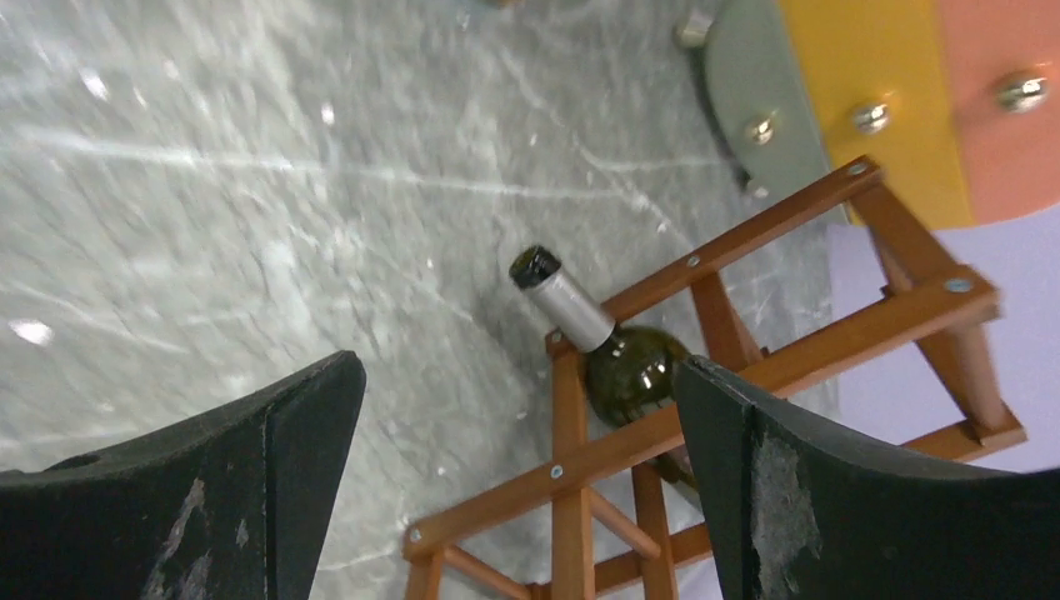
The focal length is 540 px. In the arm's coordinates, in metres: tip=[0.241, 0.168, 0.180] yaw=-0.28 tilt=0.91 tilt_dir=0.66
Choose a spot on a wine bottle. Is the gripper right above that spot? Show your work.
Wine bottle: pixel (634, 353)
Going straight down, the gripper lands at: (326, 284)
Offset right in the image: about 0.159 m
Offset up in the image: about -0.048 m
Image right, in the arm's axes = (cos(yaw), sin(yaw)) = (cos(-0.28), sin(-0.28)) = (0.961, -0.276)
Image up, in the arm's axes = (-sin(yaw), cos(yaw)) = (0.276, 0.961)
Move = offset right * image right + offset up * image up = 0.159 * (0.961, -0.276) + (-0.048) * (0.276, 0.961) = (0.140, -0.090) m
Target = tip + move = (0.241, 0.168) + (0.140, -0.090) = (0.381, 0.078) m
Length of the move = sqrt(0.140^2 + (-0.090)^2) = 0.166 m
Lined up (within 0.02 m)? 0.166 >= 0.02, so no
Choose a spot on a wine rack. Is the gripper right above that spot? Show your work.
Wine rack: pixel (933, 311)
Going straight down, the gripper lands at: (326, 284)
Offset right in the image: about 0.186 m
Offset up in the image: about -0.002 m
Image right, in the arm's axes = (cos(yaw), sin(yaw)) = (cos(-0.28), sin(-0.28)) = (0.961, -0.276)
Image up, in the arm's axes = (-sin(yaw), cos(yaw)) = (0.276, 0.961)
Move = offset right * image right + offset up * image up = 0.186 * (0.961, -0.276) + (-0.002) * (0.276, 0.961) = (0.178, -0.053) m
Target = tip + move = (0.241, 0.168) + (0.178, -0.053) = (0.419, 0.115) m
Length of the move = sqrt(0.178^2 + (-0.053)^2) = 0.186 m
Lined up (within 0.02 m)? 0.186 >= 0.02, so no
